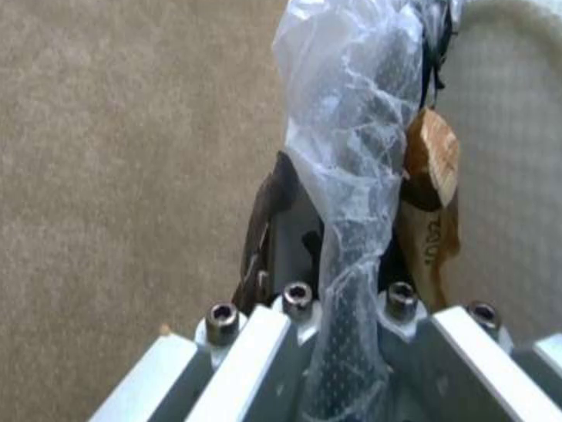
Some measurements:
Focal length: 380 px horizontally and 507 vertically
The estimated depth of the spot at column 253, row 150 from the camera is 62cm.
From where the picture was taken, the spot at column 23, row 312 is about 39cm away.
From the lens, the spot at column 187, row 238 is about 50cm away.
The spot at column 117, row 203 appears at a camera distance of 49cm.
